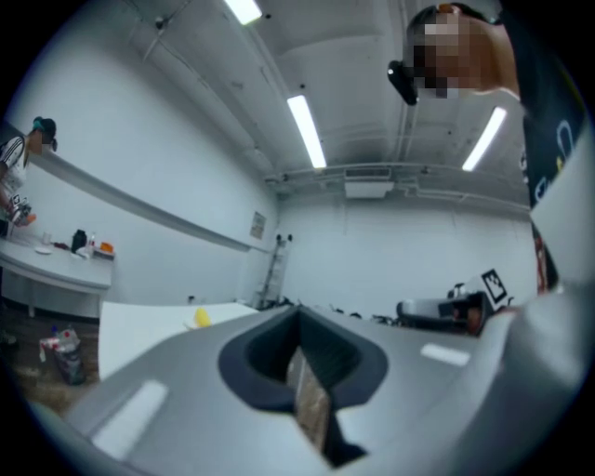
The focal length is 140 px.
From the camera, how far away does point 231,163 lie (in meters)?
2.226

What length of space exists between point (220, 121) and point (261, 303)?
3756 millimetres

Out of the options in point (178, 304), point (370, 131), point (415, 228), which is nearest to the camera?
point (178, 304)

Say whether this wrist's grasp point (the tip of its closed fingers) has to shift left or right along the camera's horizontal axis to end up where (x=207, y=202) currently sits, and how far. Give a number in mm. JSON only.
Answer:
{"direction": "left", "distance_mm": 1412}

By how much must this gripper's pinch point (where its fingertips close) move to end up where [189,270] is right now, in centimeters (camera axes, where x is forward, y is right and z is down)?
(163.4, -163.7, 41.2)

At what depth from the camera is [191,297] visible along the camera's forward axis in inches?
68.50

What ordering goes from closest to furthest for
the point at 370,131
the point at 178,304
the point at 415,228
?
the point at 178,304 < the point at 370,131 < the point at 415,228

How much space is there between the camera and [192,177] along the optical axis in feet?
5.304

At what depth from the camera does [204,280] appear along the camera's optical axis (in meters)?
1.974

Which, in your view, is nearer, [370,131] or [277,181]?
[370,131]

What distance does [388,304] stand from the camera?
7.848ft

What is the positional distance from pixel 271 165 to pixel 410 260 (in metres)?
3.483

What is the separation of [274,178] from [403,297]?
3.811 m

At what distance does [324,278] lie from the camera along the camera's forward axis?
2970mm

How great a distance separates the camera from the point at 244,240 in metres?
2.698

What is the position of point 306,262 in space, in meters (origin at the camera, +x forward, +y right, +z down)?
(3.209, 0.168, 0.554)

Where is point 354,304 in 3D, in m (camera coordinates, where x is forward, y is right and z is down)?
(2.615, 1.140, 1.352)

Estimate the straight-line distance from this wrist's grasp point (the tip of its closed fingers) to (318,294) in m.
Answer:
3.067

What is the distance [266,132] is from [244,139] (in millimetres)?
430

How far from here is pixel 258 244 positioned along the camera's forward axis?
3.136 meters

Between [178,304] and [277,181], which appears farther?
[277,181]

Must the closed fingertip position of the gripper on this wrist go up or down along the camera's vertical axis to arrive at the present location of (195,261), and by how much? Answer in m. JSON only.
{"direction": "down", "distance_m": 0.299}

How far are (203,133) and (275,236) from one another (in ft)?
8.931

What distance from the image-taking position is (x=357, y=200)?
125.66 inches

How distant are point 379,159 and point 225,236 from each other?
3430mm

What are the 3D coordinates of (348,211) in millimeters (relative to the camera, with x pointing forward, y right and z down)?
(3202, 1168, -651)
